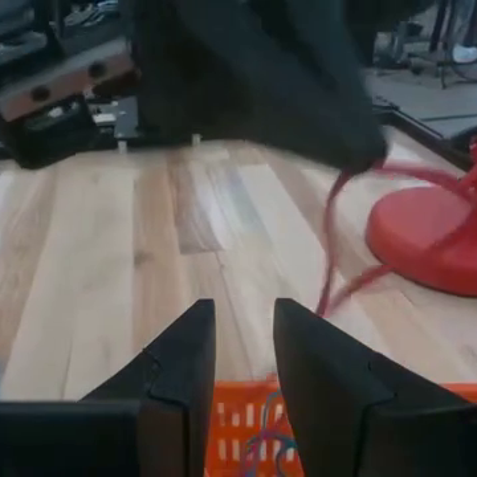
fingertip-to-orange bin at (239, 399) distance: 11.8 centimeters.
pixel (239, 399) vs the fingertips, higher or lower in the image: Lower.
